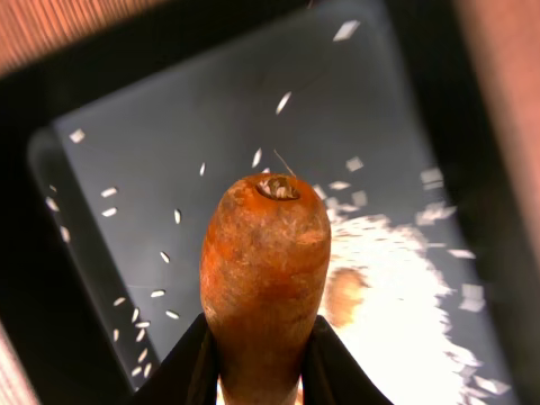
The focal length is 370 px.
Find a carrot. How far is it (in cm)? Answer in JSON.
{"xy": [266, 246], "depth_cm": 6.9}
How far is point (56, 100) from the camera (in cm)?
16.1
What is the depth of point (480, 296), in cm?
15.8
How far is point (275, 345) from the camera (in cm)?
7.7
